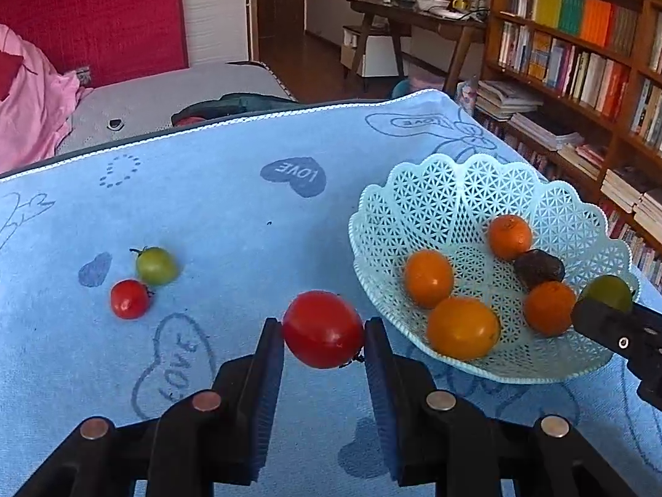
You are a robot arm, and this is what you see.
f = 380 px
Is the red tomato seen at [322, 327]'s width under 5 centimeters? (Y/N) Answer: Y
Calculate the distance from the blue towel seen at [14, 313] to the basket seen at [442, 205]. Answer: 37.4 centimeters
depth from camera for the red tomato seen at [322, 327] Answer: 11.8 centimeters
